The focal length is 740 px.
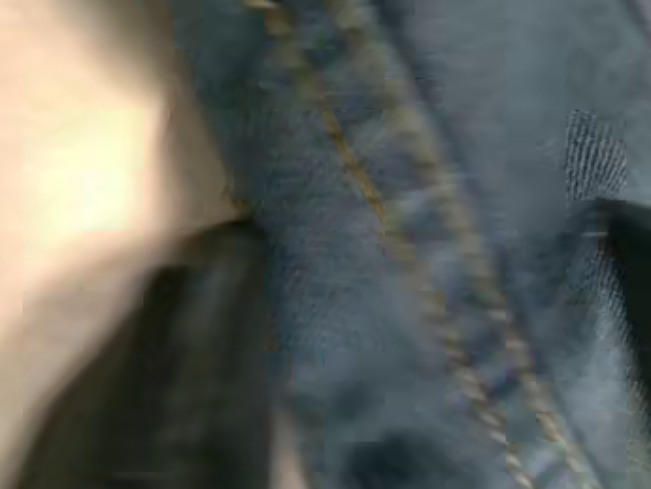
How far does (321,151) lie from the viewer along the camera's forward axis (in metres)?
0.094

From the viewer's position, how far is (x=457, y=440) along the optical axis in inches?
3.99

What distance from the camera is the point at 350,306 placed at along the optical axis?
99 mm

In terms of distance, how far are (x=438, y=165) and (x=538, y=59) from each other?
0.022m

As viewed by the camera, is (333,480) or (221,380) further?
(333,480)

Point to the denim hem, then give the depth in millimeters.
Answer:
(423, 316), 99 millimeters

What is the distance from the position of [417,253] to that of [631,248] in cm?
2.7

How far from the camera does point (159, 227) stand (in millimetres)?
93

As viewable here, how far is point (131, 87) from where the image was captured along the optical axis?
9.3cm

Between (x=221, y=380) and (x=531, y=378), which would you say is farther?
(x=531, y=378)

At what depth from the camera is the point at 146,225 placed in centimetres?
9.3

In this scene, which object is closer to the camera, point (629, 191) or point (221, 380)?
point (221, 380)

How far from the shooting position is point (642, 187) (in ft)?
0.357

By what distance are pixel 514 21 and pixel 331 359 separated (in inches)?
2.05

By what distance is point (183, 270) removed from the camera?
8.7cm

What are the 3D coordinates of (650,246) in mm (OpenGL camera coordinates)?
(39, 0, -85)

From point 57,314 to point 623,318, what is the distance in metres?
0.071

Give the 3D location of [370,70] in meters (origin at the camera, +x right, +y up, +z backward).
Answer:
(0.006, 0.022, -0.091)
